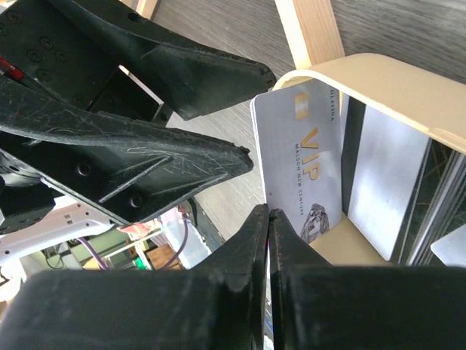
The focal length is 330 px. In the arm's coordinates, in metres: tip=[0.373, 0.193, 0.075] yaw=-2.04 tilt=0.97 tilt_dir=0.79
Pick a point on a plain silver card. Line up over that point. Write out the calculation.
Plain silver card: pixel (385, 184)
Where the gripper would land: (307, 193)
Error right in the picture ≈ 0.026 m
Error up in the picture ≈ 0.012 m
Picture right, in the arm's axes = (cos(yaw), sin(yaw)) = (cos(-2.04), sin(-2.04)) = (-0.452, -0.892)
Picture up, in the arm's axes = (-sin(yaw), cos(yaw)) = (0.892, -0.452)
Move = error right * picture right + error up * picture up = 0.026 * (-0.452, -0.892) + 0.012 * (0.892, -0.452) = (-0.001, -0.029) m
Goal = tip + move = (0.373, 0.193) + (-0.001, -0.029) = (0.372, 0.164) m
Distance to move = sqrt((-0.001)^2 + (-0.029)^2) = 0.029 m
Lined up before the move (within 0.02 m)? 0.029 >= 0.02, so no
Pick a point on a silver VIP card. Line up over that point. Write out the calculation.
Silver VIP card: pixel (296, 158)
Where the gripper would land: (307, 193)
Error right in the picture ≈ -0.006 m
Error up in the picture ≈ 0.018 m
Picture right, in the arm's axes = (cos(yaw), sin(yaw)) = (cos(-2.04), sin(-2.04)) = (-0.452, -0.892)
Picture up, in the arm's axes = (-sin(yaw), cos(yaw)) = (0.892, -0.452)
Move = error right * picture right + error up * picture up = -0.006 * (-0.452, -0.892) + 0.018 * (0.892, -0.452) = (0.019, -0.003) m
Goal = tip + move = (0.373, 0.193) + (0.019, -0.003) = (0.392, 0.190) m
Distance to move = sqrt(0.019^2 + (-0.003)^2) = 0.019 m
Lined up before the move (within 0.02 m)? 0.019 < 0.02, so yes
